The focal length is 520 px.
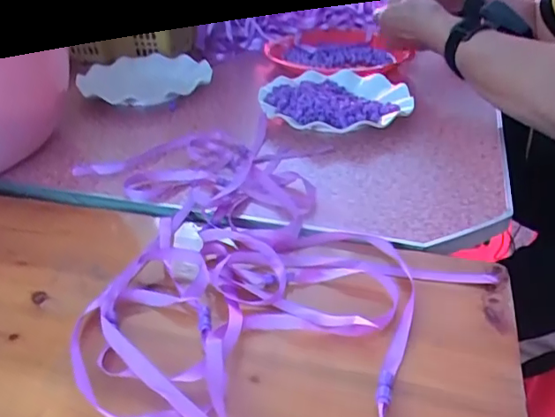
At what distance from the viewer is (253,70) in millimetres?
838

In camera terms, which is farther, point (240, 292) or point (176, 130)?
point (176, 130)

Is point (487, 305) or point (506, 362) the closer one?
point (506, 362)

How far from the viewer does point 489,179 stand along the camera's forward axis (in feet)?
1.673

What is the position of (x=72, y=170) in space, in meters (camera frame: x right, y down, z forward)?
(-0.213, -0.039, 0.546)

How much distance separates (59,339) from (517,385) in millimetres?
286

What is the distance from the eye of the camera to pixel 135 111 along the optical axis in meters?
0.710

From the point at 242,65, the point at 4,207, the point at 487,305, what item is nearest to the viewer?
the point at 487,305

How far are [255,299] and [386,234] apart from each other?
0.134m

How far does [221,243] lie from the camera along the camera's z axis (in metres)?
0.417

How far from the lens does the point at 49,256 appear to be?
1.409 ft

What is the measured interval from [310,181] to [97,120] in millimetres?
323

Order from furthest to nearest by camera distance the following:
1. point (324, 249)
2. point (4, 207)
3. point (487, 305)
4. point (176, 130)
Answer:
1. point (176, 130)
2. point (4, 207)
3. point (324, 249)
4. point (487, 305)

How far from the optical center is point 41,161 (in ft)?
1.907

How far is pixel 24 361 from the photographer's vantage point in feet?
1.086

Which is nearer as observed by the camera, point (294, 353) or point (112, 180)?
point (294, 353)

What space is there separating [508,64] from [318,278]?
0.393 metres

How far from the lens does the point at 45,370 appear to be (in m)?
0.323

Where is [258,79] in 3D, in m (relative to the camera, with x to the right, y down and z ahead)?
(-0.031, -0.203, 0.828)

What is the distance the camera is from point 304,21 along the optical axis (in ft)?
3.375

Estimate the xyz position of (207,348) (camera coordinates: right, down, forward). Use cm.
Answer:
(-4.1, 8.3, 31.1)

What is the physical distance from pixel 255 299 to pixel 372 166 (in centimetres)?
24.3

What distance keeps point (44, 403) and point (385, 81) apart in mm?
579
